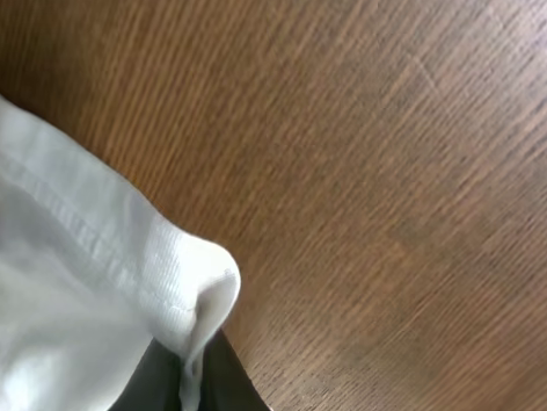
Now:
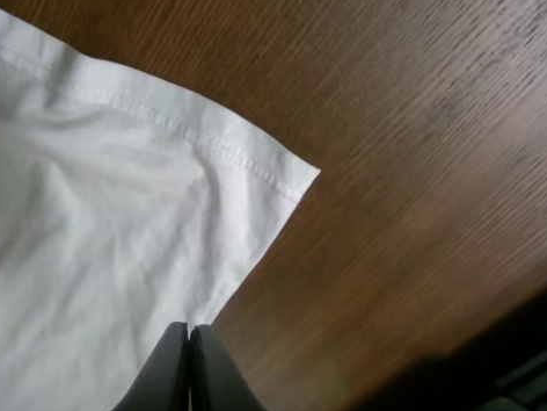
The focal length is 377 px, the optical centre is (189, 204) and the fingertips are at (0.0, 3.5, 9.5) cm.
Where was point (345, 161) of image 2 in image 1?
[447, 197]
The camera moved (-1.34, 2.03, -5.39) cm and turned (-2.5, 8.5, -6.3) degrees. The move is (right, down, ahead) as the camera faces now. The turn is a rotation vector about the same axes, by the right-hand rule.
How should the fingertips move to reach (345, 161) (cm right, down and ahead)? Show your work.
Same point in image 1: (447, 197)
Lens distortion: small
With the camera's turn undone = (447, 197) rotated by (2.5, -8.5, 6.3) degrees = (372, 205)
Disparity in y = 205 - 161 = 44 px
Pixels from centre = 205 - 204 = 1 px
Depth = (focal length * move down - pixels from centre * move ahead) / disparity = (377 * 2.03 - 1 * (-5.39)) / 44 = (765.31 - (-5.39)) / 44 = 770.7 / 44 = 17.5 cm
Right of the camera = (x - centre x) * depth / focal length = (345 - 189) * 17.5 / 377 = 7.2 cm
Down from the camera = (y - centre y) * depth / focal length = (161 - 204) * 17.5 / 377 = -2.0 cm
Offset = (right, down, depth) - fingertips = (7.2, -2.0, 17.5) - (0.0, 3.5, 9.5) = (7.2, -5.5, 8.0) cm
Would the fingertips close on that exact spot? no
